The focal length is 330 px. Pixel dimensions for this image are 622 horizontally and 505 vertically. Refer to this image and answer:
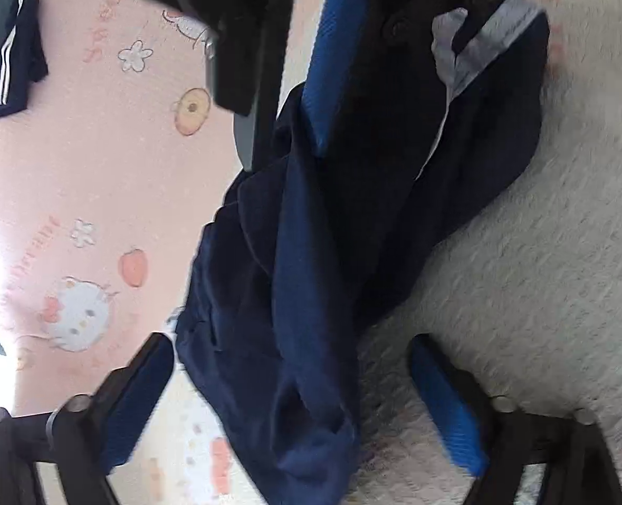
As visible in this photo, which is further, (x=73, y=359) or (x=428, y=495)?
(x=73, y=359)

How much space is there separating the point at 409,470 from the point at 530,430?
0.051m

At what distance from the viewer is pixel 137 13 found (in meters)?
0.348

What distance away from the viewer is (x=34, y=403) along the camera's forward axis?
1.051ft

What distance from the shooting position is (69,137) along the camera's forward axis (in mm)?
398

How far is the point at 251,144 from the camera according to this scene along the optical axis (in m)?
0.120

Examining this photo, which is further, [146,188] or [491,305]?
[146,188]

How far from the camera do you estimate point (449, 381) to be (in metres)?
0.078

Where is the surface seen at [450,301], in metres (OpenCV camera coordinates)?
(0.048, 0.017, 0.103)

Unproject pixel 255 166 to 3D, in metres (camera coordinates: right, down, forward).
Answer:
(-0.022, -0.034, 0.126)

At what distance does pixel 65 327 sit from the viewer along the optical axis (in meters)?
0.463

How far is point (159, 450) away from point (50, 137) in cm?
49.9

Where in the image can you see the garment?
(294, 308)

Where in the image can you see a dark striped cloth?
[17,55]

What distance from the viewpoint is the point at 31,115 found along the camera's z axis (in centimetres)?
36.1

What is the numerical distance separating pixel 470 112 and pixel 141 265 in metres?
0.472

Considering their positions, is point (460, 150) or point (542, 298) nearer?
point (542, 298)

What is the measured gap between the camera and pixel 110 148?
416mm
